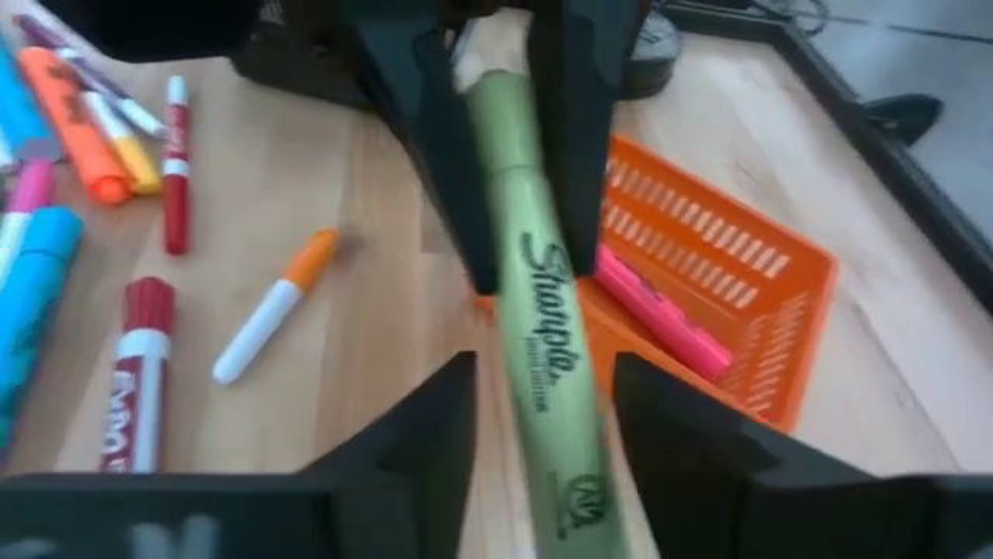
If this photo were flipped left-to-right, on which side would the pink marker at (698, 350) appear, left or right? Return JSON.

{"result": "left"}

To push the orange bin at (747, 277) off the farther of the photo's left and right edges, which side of it do I poke, right or left? Return JSON.

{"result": "right"}

Of the pink marker at (698, 350) and the yellow-green Sharpie marker at (550, 365), is the pink marker at (698, 350) the one that isn't nearer the camera? Return JSON.

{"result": "yes"}

Moving at the same steady speed straight from the camera, which could the gripper reach first, the pink marker at (698, 350) or the yellow-green Sharpie marker at (550, 365)? Return JSON.

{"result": "the yellow-green Sharpie marker"}

